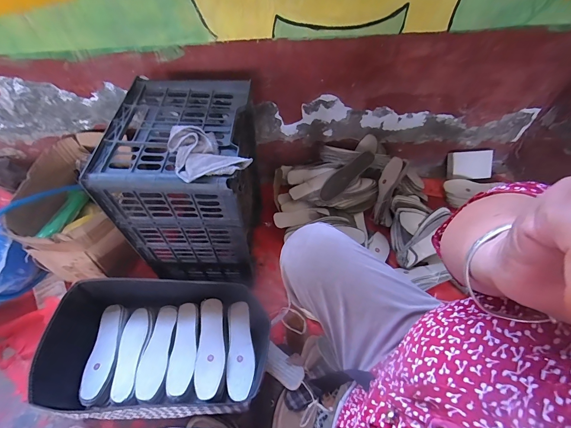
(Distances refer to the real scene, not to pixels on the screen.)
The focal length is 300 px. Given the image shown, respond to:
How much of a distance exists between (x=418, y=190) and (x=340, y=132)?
0.321 metres

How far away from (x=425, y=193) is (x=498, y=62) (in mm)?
438

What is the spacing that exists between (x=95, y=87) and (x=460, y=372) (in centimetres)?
101.2

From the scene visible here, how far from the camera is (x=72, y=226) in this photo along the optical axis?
0.785 metres

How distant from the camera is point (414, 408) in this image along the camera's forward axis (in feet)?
0.728

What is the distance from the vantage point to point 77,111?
882mm

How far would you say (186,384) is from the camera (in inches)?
27.64

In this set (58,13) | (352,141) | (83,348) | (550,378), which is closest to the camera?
(550,378)

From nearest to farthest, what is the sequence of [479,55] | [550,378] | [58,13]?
[550,378] < [58,13] < [479,55]

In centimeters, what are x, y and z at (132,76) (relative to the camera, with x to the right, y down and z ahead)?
(-42.0, -37.5, 82.2)

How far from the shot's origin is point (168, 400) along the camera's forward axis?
0.677 m

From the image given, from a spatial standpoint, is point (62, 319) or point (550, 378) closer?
point (550, 378)

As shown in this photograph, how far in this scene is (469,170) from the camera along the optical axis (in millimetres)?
1160

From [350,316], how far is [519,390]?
0.252 metres

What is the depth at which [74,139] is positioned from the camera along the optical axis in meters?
0.917

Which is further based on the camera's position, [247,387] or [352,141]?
[352,141]

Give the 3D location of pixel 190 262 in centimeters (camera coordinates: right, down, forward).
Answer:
(-25.5, 13.2, 79.1)

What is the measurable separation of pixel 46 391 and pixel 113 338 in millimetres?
170

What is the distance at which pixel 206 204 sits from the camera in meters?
0.587

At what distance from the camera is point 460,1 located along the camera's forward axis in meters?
0.721

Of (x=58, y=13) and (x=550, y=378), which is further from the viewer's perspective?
(x=58, y=13)

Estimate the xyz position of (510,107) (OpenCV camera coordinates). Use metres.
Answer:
(0.729, -0.342, 0.987)

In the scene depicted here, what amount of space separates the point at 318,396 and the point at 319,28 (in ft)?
2.971
